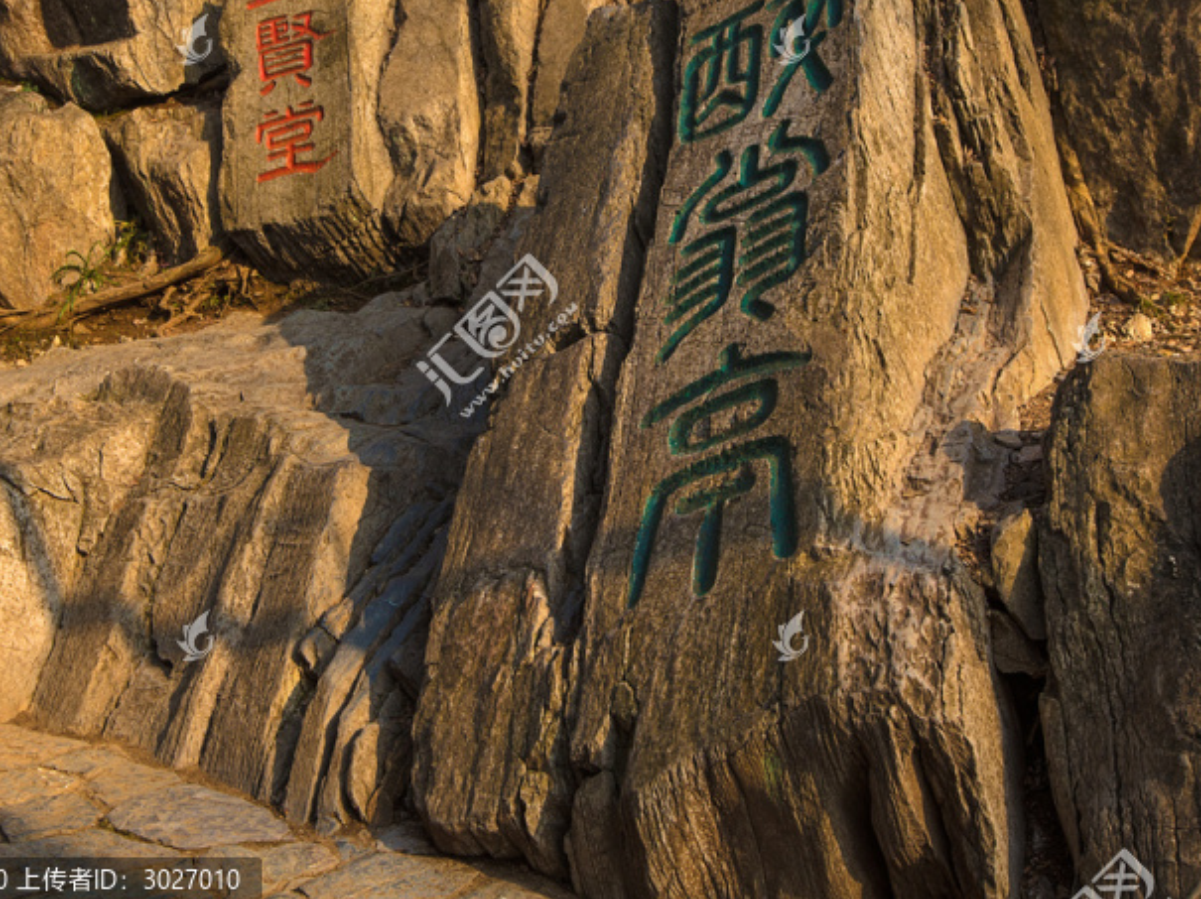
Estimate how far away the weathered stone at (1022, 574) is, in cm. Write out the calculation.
Edge pixels: (1019, 509), (1032, 639)
True size ≈ 33.8 cm
Size in pixels = sqrt((1032 - 1019)^2 + (639 - 509)^2) = 131 px
Focal length ≈ 1250 px
Distance = focal length * true size / size in pixels = 1250 * 33.8 / 131 = 322.5 cm
